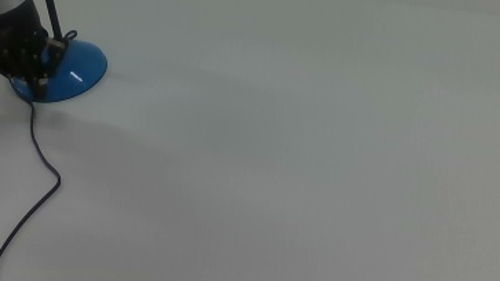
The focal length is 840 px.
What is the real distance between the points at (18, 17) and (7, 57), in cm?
8.4
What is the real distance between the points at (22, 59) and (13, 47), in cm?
2.4
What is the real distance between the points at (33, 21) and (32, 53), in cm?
5.4
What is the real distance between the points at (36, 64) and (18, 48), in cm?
3.3
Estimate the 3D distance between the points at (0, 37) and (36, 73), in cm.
9.4
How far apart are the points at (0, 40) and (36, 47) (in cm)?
5.4
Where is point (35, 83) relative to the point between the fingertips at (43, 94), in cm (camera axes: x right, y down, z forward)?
-0.8, -1.7, -1.5
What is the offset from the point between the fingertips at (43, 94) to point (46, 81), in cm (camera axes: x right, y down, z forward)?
1.0, -2.0, -2.7
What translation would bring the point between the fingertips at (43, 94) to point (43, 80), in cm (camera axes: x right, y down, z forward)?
0.7, -2.2, -3.1
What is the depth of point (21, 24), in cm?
106.6
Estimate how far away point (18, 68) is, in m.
1.132
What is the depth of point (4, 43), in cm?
107.3
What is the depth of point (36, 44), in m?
1.105
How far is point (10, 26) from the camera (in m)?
1.058
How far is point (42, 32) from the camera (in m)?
1.105
